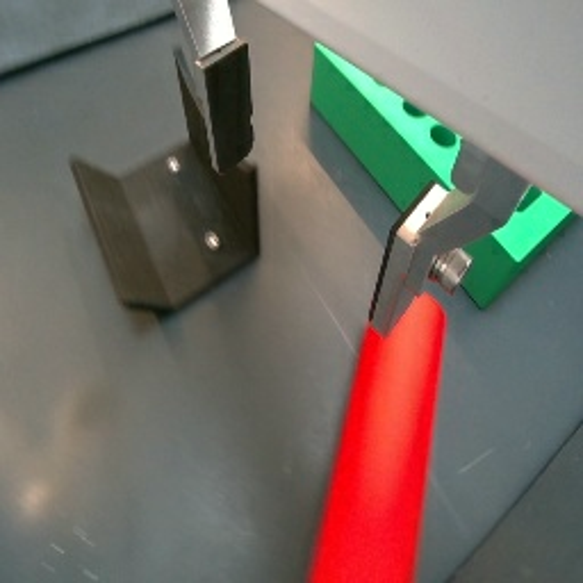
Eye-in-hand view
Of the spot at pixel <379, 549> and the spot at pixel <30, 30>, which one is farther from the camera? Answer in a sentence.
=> The spot at pixel <30, 30> is further.
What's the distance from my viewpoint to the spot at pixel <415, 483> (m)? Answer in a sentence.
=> It's about 0.184 m away.
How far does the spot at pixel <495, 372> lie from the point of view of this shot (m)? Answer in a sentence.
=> I'd estimate 0.258 m.
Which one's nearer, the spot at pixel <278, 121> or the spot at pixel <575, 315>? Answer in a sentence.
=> That's the spot at pixel <575, 315>.
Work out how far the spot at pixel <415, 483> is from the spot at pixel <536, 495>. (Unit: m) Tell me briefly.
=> Approximately 0.092 m.
